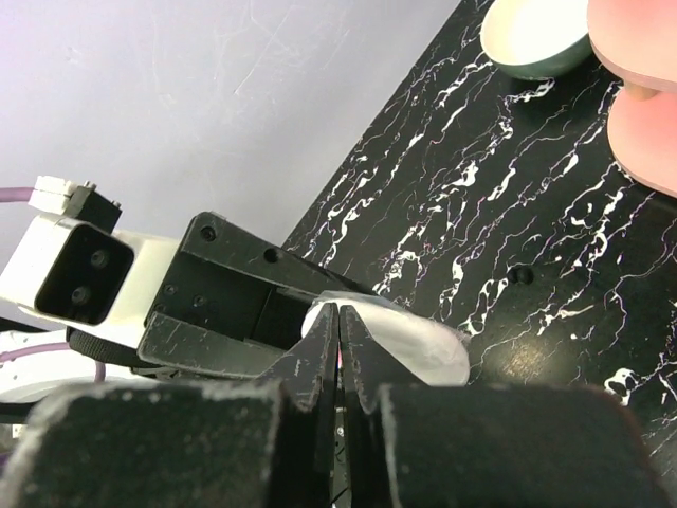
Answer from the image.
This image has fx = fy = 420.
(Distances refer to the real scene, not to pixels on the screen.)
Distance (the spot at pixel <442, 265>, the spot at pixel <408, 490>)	55.1 cm.
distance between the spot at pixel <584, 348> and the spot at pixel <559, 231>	13.8 cm.
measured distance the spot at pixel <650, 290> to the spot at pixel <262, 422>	49.1 cm.
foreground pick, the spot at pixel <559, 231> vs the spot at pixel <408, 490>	The spot at pixel <408, 490>.
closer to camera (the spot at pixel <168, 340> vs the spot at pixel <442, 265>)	The spot at pixel <168, 340>.
